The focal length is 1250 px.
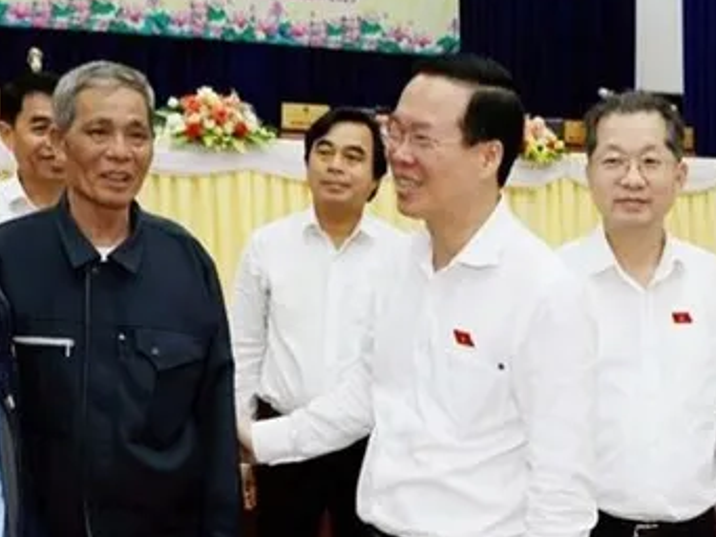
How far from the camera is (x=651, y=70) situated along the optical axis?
33.1 feet

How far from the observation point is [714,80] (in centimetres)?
927

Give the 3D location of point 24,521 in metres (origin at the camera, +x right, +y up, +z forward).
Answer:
(-0.49, -0.37, 1.82)

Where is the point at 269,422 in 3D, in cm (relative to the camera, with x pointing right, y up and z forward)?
(-16, -28, 229)

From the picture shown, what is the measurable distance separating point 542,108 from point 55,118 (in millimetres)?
8076

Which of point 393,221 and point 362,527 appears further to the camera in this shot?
point 393,221

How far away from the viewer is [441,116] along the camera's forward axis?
1.84 metres

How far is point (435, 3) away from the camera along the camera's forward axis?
8.88m

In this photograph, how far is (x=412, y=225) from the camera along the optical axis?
5699 millimetres

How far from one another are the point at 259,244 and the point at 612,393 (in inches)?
49.3

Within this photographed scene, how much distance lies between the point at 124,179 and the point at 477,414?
0.70m

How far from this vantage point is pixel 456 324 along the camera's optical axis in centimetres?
185

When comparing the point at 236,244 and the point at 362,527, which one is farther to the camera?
the point at 236,244

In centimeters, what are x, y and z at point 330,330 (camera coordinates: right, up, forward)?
(-7, -15, 308)

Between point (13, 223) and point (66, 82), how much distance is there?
0.25 meters

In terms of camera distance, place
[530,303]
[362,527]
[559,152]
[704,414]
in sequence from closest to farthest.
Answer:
1. [530,303]
2. [704,414]
3. [362,527]
4. [559,152]

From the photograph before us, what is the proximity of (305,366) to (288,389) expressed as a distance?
0.07 m

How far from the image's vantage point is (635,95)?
2.32 meters

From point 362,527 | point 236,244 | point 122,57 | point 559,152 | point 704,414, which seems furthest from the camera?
point 122,57

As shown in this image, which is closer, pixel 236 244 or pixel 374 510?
pixel 374 510

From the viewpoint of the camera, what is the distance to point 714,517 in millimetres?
2196

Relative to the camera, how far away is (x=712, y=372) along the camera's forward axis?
2.19 m

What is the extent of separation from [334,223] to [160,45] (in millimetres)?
5204
